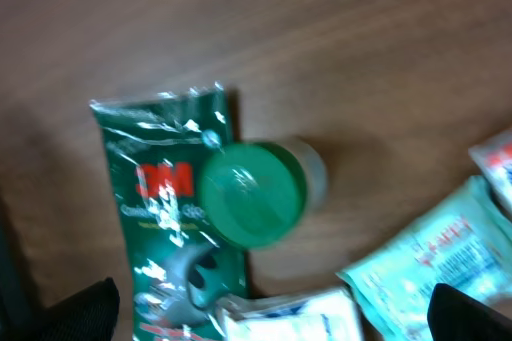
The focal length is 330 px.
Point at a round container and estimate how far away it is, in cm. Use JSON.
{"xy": [263, 179], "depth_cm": 19.1}
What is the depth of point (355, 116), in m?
0.248
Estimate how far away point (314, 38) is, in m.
0.250
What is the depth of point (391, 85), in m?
0.236
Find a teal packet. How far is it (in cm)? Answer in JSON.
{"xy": [459, 248], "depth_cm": 20.6}
